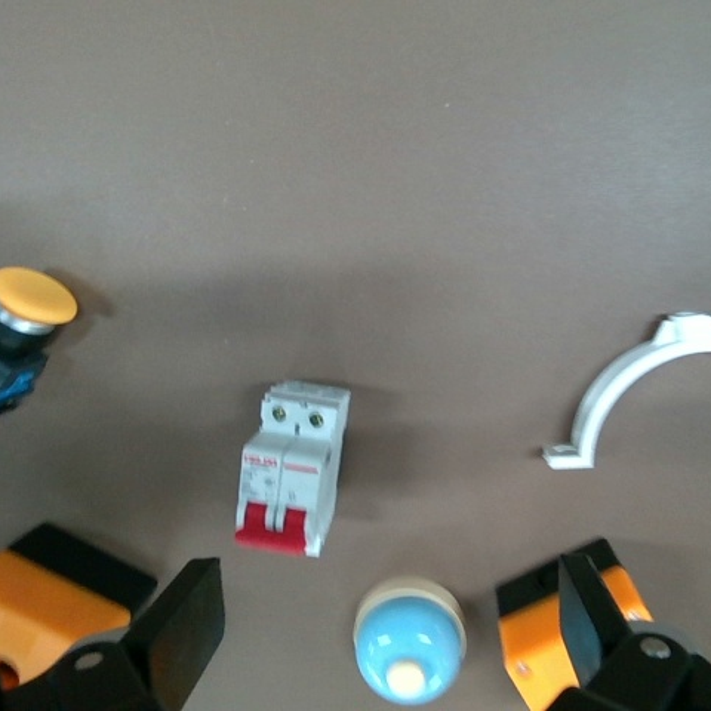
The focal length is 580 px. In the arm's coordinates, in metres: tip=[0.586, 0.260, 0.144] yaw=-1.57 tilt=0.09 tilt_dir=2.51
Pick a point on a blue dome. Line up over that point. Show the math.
Blue dome: at (409, 639)
Where the gripper would land: (420, 418)
Offset right in the picture ~ -0.006 m
Offset up in the picture ~ -0.108 m
Picture right, in the arm's axes = (cos(yaw), sin(yaw)) = (cos(-1.57), sin(-1.57)) = (0.001, -1.000)
Picture up, in the arm's axes = (-sin(yaw), cos(yaw)) = (1.000, 0.001)
Move = offset right * picture right + offset up * picture up = -0.006 * (0.001, -1.000) + (-0.108) * (1.000, 0.001) = (-0.108, 0.006) m
Target = tip + move = (0.586, 0.260) + (-0.108, 0.006) = (0.478, 0.266) m
Length of the move = sqrt((-0.108)**2 + 0.006**2) = 0.108 m
Lined up before moving (within 0.02 m)? 0.108 >= 0.02, so no
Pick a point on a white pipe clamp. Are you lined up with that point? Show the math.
White pipe clamp: at (689, 335)
Where the gripper would land: (420, 418)
Offset right in the picture ~ 0.133 m
Offset up in the picture ~ 0.047 m
Picture right, in the arm's axes = (cos(yaw), sin(yaw)) = (cos(-1.57), sin(-1.57)) = (0.001, -1.000)
Picture up, in the arm's axes = (-sin(yaw), cos(yaw)) = (1.000, 0.001)
Move = offset right * picture right + offset up * picture up = 0.133 * (0.001, -1.000) + 0.047 * (1.000, 0.001) = (0.047, -0.133) m
Target = tip + move = (0.586, 0.260) + (0.047, -0.133) = (0.633, 0.127) m
Length of the move = sqrt(0.047**2 + (-0.133)**2) = 0.141 m
Lined up (within 0.02 m)? 0.141 >= 0.02, so no
